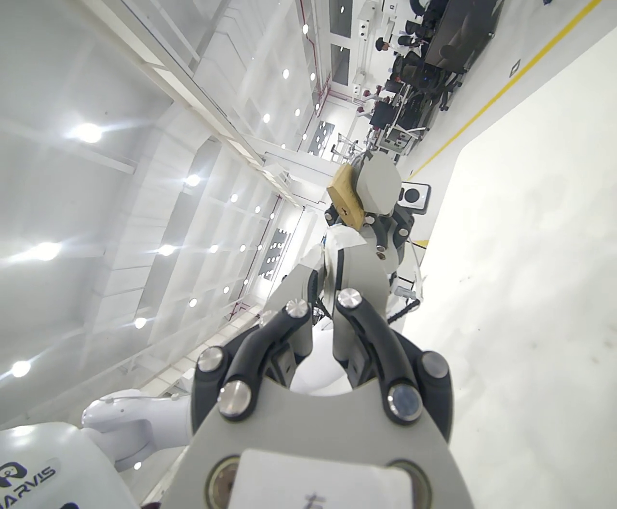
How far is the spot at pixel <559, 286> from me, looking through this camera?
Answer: 23.0 cm
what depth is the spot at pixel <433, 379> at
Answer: 7.6 cm
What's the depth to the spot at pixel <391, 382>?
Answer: 7.1 cm
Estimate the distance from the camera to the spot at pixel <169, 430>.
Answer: 40.8 cm
